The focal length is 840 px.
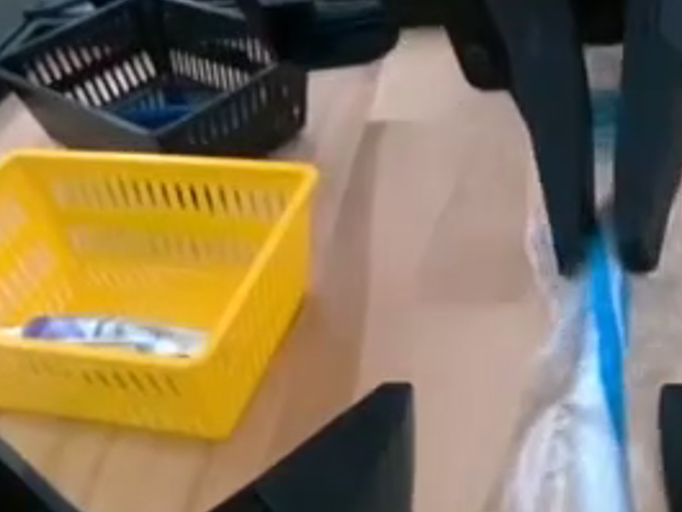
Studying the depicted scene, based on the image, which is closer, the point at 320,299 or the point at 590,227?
the point at 590,227

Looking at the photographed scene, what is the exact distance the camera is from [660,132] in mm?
137

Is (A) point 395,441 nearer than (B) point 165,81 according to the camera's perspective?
Yes

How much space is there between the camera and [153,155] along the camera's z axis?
0.376m

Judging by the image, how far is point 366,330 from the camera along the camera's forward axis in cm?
34.9

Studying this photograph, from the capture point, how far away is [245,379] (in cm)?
31.8

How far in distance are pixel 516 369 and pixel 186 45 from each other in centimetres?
32.1

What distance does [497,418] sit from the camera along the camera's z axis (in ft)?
0.984

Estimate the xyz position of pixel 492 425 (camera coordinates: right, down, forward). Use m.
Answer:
(0.056, 0.062, 0.298)

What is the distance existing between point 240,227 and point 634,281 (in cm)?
25.6

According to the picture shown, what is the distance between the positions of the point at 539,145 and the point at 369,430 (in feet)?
0.249

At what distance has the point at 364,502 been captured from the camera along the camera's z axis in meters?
0.078

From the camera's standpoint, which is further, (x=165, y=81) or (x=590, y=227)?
(x=165, y=81)

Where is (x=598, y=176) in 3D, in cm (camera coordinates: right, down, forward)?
(4.9, -1.5, 15.4)

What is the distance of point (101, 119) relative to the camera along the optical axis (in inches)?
16.47

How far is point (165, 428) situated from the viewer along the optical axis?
1.059 ft

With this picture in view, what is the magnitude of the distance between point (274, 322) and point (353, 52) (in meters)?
0.139
